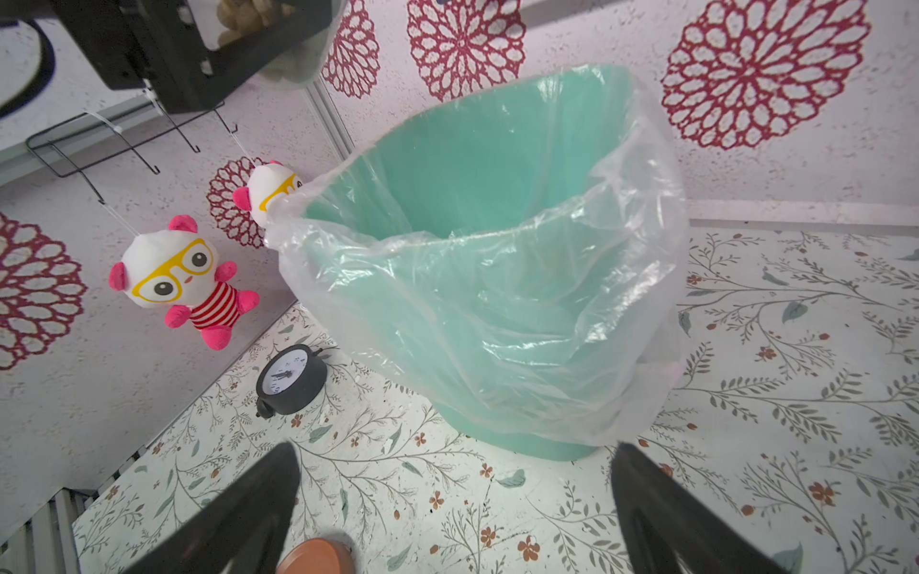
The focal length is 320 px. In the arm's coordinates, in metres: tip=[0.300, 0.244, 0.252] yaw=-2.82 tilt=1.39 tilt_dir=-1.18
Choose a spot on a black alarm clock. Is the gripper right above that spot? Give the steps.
Black alarm clock: pixel (292, 379)
Spot straight below the gripper: below the picture
Offset right in the picture ≈ -0.321 m
Offset up in the picture ≈ 0.236 m
Picture right, in the arm's axes = (cos(yaw), sin(yaw)) = (cos(-2.82), sin(-2.82)) = (-0.949, -0.316)
Picture up, in the arm's axes = (-sin(yaw), cos(yaw)) = (0.316, -0.949)
Move = offset right · picture right + offset up · picture up = -0.321 · (-0.949, -0.316) + 0.236 · (0.316, -0.949) = (0.379, -0.123) m
New position = tip + move = (0.300, 0.244) + (0.379, -0.123) = (0.679, 0.121) m
Length of the move = √(0.379² + (-0.123)²) = 0.398 m
Lined up (within 0.02 m)? 0.398 ≥ 0.02, so no
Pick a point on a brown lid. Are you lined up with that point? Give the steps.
Brown lid: pixel (320, 555)
Spot straight below the gripper: below the picture
Offset right in the picture ≈ -0.213 m
Offset up in the picture ≈ 0.045 m
Picture right, in the arm's axes = (cos(yaw), sin(yaw)) = (cos(-2.82), sin(-2.82)) = (-0.949, -0.316)
Picture up, in the arm's axes = (-sin(yaw), cos(yaw)) = (0.316, -0.949)
Move = offset right · picture right + offset up · picture up = -0.213 · (-0.949, -0.316) + 0.045 · (0.316, -0.949) = (0.216, 0.025) m
New position = tip + move = (0.300, 0.244) + (0.216, 0.025) = (0.516, 0.269) m
Length of the move = √(0.216² + 0.025²) = 0.217 m
Lined up (within 0.02 m)? 0.217 ≥ 0.02, so no
